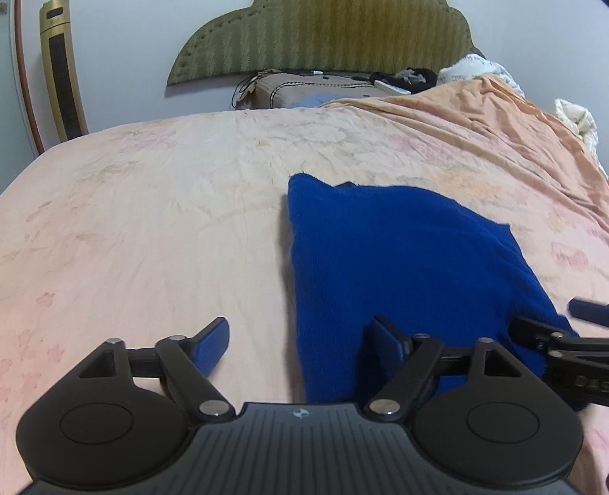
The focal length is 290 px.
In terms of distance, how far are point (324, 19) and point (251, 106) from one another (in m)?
0.572

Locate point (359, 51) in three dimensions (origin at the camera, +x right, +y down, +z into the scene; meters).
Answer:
(0.285, -1.003, 1.231)

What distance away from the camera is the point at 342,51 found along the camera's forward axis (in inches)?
47.50

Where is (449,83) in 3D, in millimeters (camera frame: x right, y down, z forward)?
(400, -450, 634)

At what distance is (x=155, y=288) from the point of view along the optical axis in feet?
0.684

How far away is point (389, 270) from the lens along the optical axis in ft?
0.631

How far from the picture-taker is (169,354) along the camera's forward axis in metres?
0.081

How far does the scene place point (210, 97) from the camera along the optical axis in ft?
3.858

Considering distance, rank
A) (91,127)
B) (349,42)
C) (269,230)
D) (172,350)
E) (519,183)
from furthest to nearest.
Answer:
(349,42), (91,127), (519,183), (269,230), (172,350)

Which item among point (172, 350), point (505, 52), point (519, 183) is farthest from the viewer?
point (505, 52)

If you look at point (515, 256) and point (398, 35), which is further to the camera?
point (398, 35)

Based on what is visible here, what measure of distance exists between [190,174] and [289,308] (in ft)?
0.784

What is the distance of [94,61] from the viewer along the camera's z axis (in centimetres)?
82.6

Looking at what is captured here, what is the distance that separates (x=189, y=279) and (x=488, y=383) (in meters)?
0.211

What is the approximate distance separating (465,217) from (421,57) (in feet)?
5.341

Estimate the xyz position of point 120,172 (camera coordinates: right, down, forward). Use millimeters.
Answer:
(-267, -110, 353)

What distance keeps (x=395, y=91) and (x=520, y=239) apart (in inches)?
35.43

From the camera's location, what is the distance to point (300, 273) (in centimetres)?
18.9

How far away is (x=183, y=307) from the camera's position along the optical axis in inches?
7.78

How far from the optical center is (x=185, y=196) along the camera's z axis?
1.005 ft

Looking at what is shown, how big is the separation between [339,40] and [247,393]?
150.3 centimetres

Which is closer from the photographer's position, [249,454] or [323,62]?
[249,454]

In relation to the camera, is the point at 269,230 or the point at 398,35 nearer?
the point at 269,230
